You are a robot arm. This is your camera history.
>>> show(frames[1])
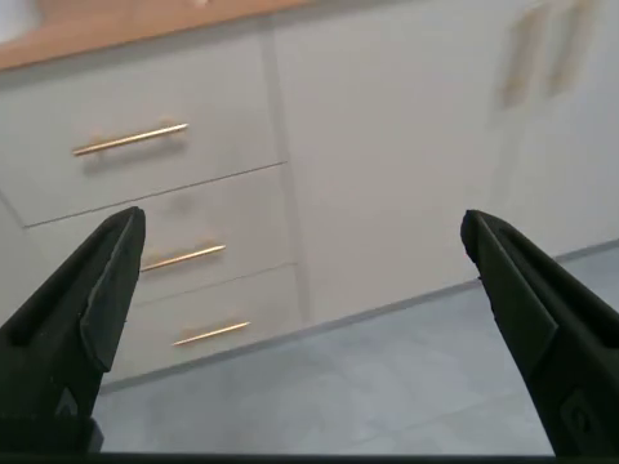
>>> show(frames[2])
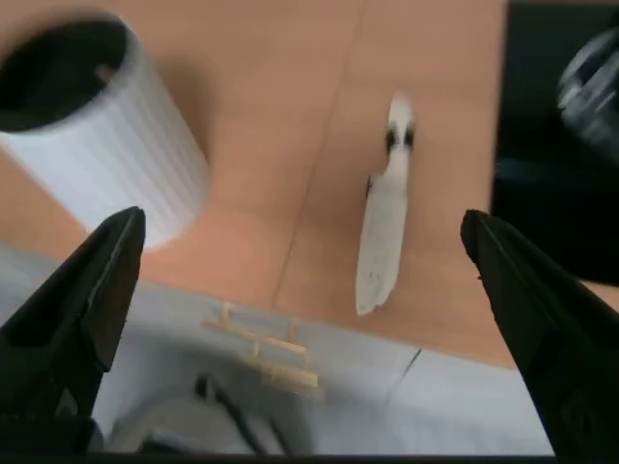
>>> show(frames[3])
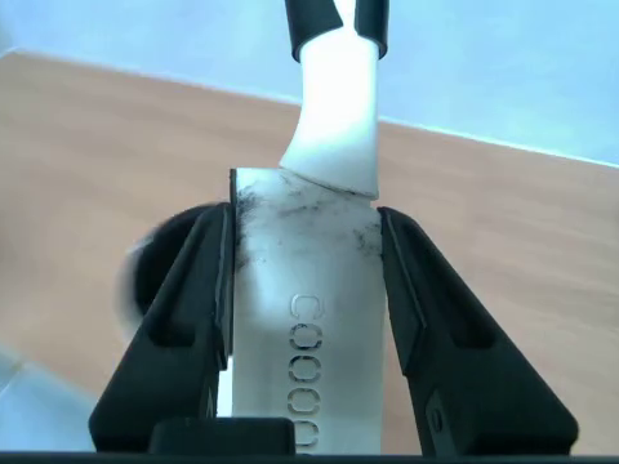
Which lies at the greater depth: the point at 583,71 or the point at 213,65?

point at 213,65

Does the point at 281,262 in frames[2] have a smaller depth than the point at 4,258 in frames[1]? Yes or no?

yes

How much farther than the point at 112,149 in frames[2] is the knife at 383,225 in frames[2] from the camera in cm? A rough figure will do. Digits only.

13

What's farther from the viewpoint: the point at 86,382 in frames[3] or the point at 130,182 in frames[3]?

point at 130,182 in frames[3]

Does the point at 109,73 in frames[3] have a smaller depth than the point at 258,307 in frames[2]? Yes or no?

no

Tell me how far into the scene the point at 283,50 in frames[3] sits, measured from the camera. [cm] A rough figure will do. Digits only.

71

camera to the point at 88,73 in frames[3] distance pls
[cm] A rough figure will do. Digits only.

96

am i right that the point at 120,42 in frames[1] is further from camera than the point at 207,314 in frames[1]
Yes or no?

no

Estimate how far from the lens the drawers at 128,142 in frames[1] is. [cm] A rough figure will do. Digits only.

54

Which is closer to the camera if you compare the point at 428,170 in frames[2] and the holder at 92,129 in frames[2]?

holder at 92,129 in frames[2]

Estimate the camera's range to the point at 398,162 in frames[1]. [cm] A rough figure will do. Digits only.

76

